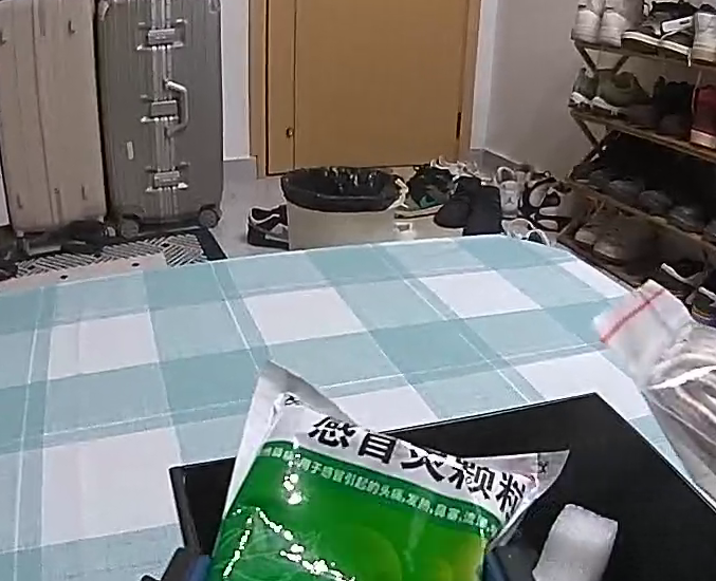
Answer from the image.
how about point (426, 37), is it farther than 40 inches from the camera yes
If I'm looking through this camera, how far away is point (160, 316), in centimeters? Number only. 46.5
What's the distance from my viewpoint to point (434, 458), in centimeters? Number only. 12.6
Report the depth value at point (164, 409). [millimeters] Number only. 358
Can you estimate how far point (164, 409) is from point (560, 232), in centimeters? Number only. 177.0
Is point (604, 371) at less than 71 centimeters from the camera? yes
